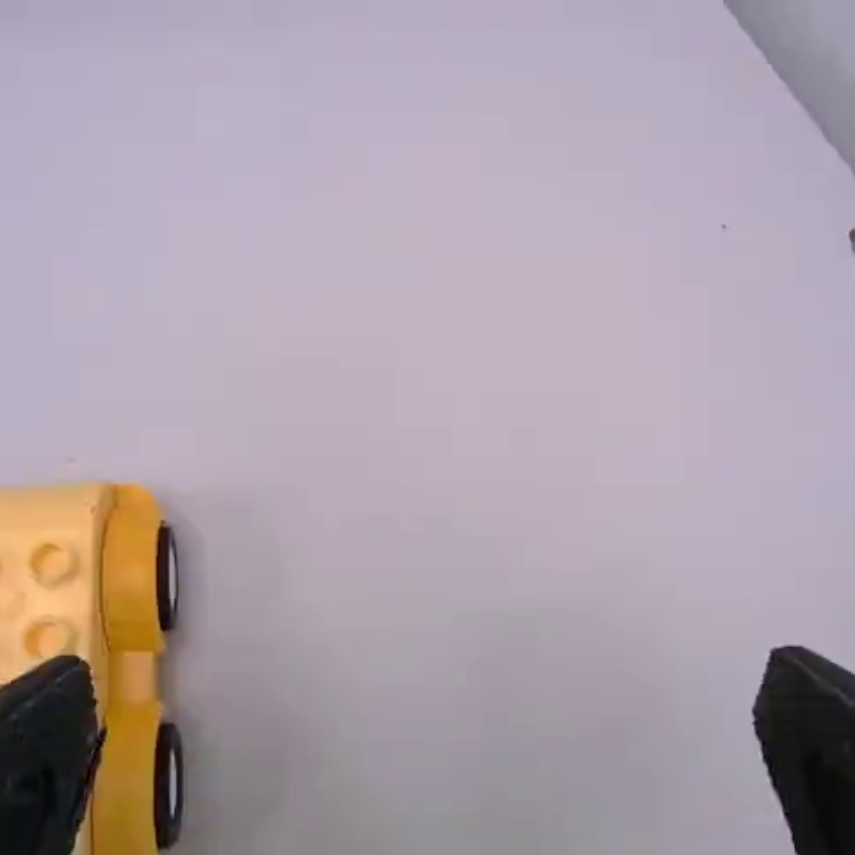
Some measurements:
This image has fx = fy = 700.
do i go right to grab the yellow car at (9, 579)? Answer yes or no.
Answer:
No
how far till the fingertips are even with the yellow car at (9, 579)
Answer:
4.7 centimeters
